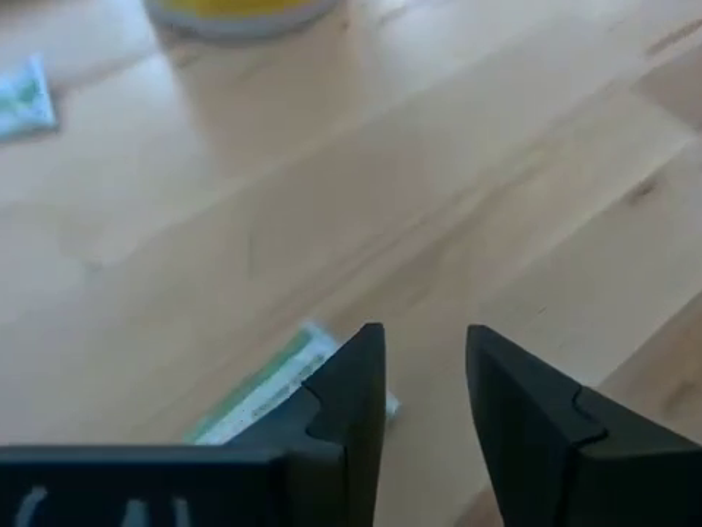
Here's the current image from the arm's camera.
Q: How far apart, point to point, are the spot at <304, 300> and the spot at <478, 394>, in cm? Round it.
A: 9 centimetres
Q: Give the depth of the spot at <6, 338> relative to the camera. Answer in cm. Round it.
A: 17 centimetres
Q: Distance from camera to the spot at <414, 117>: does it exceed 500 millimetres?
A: no
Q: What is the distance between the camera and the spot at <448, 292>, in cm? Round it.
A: 17 centimetres
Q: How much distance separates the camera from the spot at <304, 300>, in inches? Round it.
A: 7 inches
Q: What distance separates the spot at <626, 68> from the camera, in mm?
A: 226 millimetres
